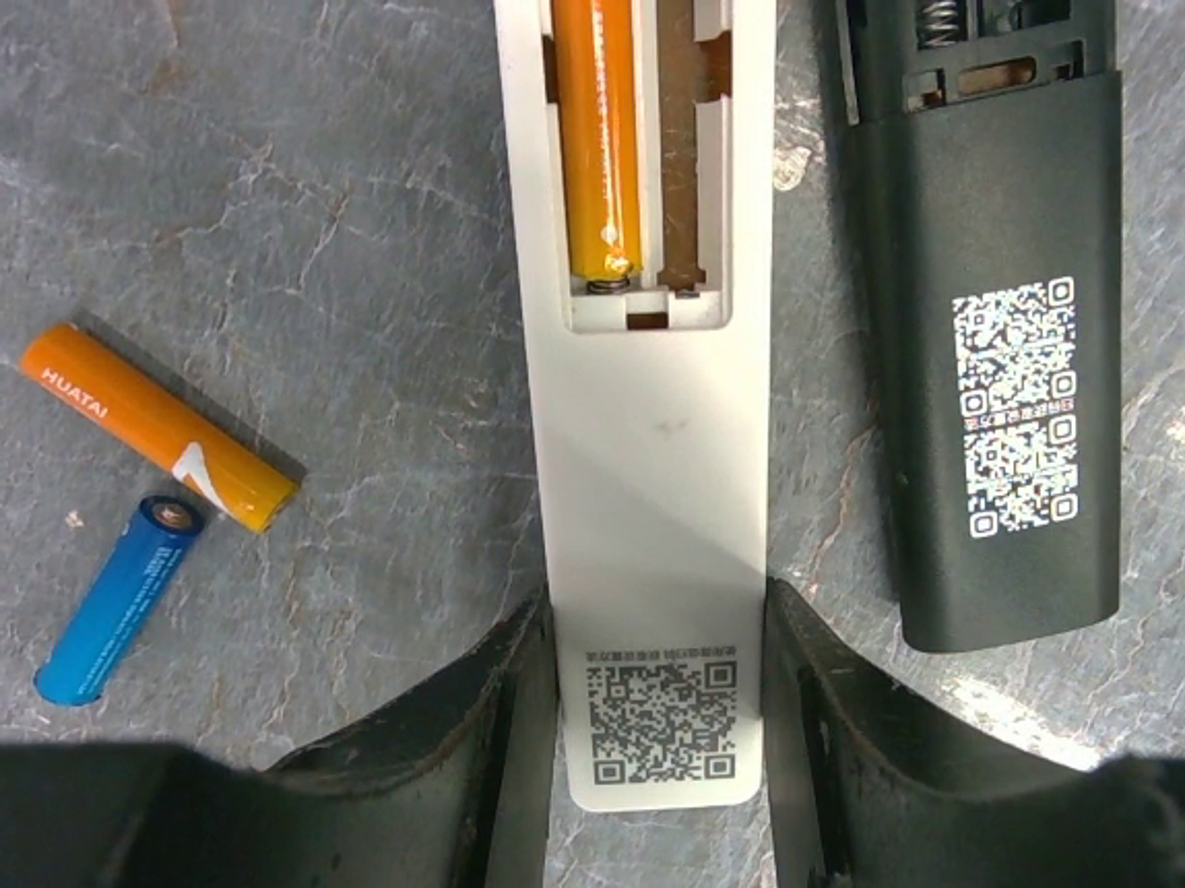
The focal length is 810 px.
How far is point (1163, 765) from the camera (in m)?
0.034
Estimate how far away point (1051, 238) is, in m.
0.118
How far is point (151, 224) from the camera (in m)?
0.124
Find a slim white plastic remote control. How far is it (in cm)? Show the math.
Position in the image: (653, 414)
Opposite edges: (531, 406), (769, 406)
Size in the image = 769 − 531 = 238 px
Actual size ≈ 3.5 cm
Depth = focal length × actual size ÷ size in the image = 810 × 3.5 ÷ 238 = 11.9 cm
